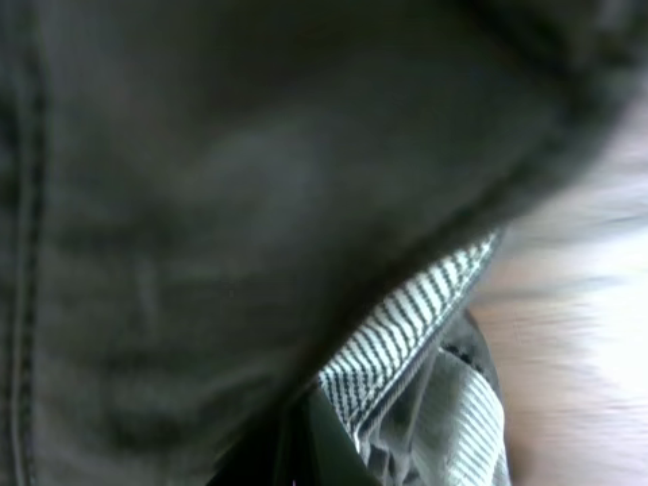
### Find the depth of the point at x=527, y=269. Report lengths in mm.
83 millimeters from the camera.

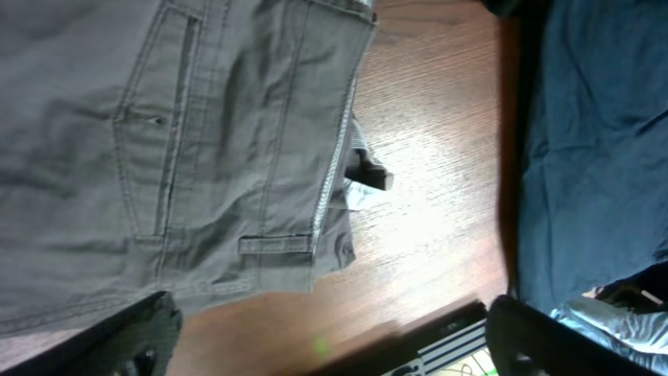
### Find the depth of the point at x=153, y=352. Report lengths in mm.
83 millimeters from the camera.

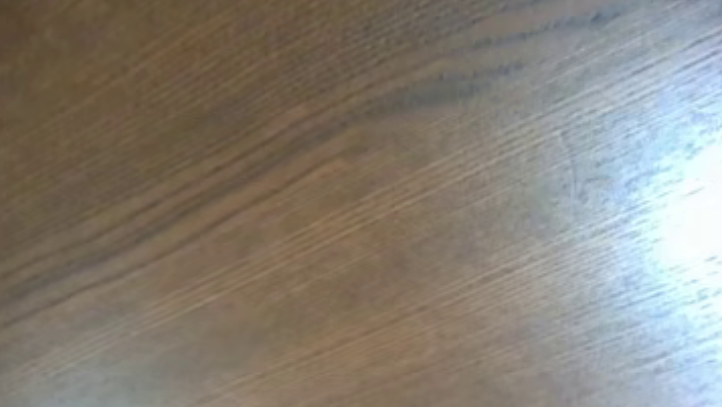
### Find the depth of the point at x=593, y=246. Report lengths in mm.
274 millimeters from the camera.

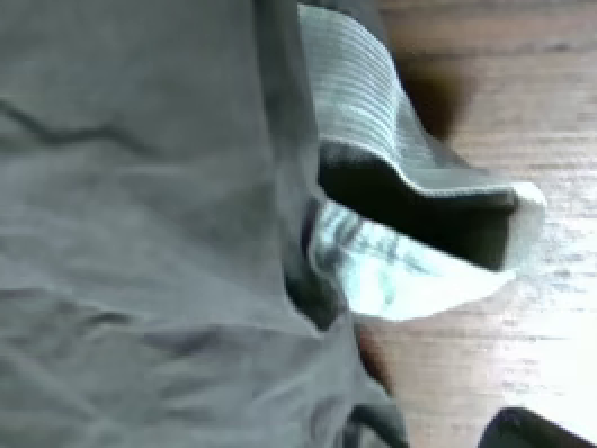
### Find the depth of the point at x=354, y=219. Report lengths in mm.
176 millimeters from the camera.

